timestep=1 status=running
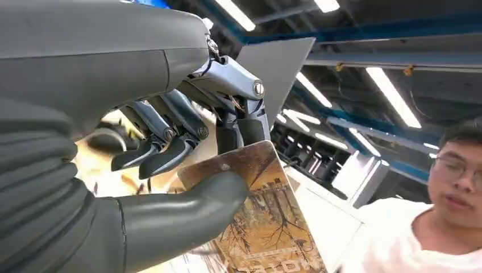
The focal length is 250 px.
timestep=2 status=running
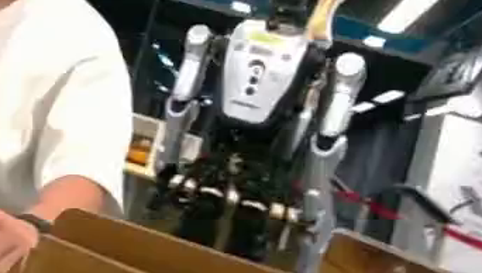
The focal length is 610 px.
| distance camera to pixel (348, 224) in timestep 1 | 487 millimetres |
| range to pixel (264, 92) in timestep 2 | 2086 millimetres |
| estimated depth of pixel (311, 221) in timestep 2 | 2127 millimetres |
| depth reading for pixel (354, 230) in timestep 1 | 496 millimetres |
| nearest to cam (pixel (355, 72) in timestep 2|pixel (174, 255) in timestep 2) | pixel (174, 255) in timestep 2 |
